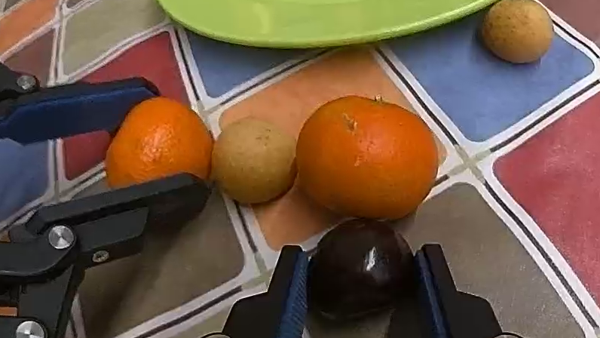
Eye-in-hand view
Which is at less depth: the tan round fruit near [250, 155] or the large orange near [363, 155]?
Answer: I'd say the large orange.
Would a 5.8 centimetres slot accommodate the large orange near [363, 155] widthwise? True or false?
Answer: True.
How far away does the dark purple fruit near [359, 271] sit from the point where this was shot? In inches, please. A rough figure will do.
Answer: Around 4 inches.
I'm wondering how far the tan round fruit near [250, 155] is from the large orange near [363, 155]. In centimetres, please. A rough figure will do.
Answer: About 4 centimetres apart.
